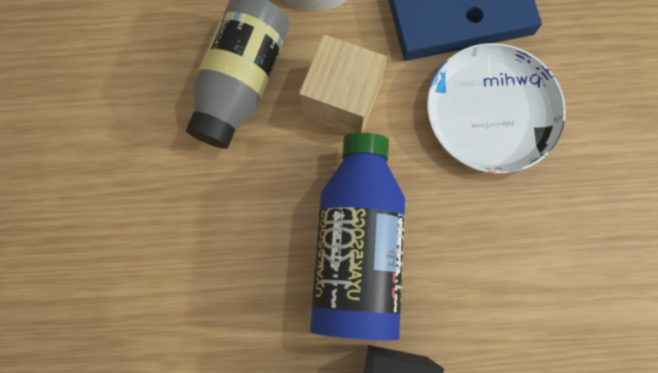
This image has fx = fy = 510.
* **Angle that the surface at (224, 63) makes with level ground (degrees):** 2
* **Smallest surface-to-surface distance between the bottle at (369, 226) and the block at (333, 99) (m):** 0.01
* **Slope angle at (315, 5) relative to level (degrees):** 90
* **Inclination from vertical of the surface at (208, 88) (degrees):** 61
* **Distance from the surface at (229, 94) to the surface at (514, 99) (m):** 0.20
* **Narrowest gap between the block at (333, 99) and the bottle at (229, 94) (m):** 0.03
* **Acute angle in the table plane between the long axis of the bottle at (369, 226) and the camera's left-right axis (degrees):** 86
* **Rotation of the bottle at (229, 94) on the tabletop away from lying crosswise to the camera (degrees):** 70
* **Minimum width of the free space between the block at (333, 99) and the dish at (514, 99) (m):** 0.03
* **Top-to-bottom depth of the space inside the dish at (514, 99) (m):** 0.01
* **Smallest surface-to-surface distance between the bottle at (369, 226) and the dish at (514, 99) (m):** 0.03
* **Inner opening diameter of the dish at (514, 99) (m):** 0.09
